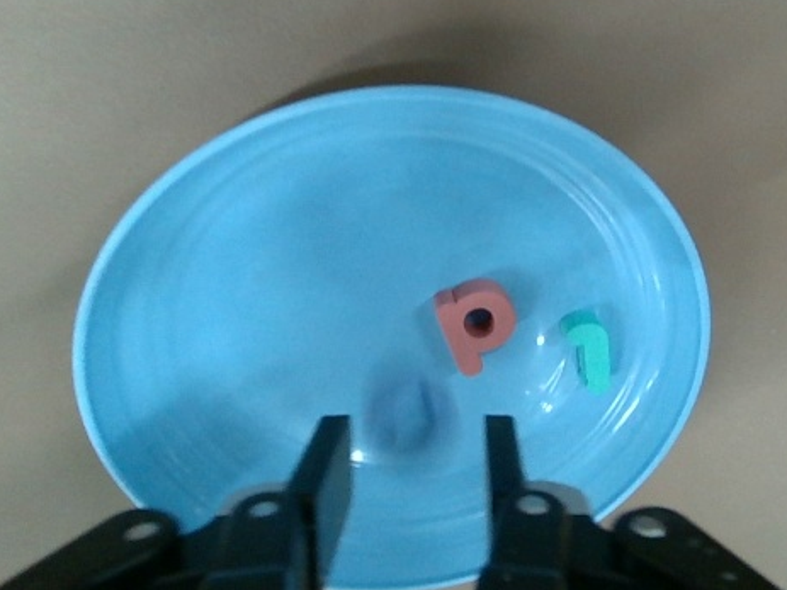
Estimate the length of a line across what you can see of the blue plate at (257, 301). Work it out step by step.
Actual size ≈ 19.5 cm
Opposite edges: (122, 218), (669, 444)
Size in pixels = √((669 - 122)² + (444 - 218)²) = 592 px
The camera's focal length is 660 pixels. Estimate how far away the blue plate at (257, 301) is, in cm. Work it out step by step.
Distance from the camera = focal length · actual size / size in pixels = 660 · 19.5 / 592 = 21.7 cm
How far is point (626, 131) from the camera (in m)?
0.21
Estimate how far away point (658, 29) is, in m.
0.20
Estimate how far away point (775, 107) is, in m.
0.22
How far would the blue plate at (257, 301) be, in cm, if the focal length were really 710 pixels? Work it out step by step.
Distance from the camera = focal length · actual size / size in pixels = 710 · 19.5 / 592 = 23.4 cm
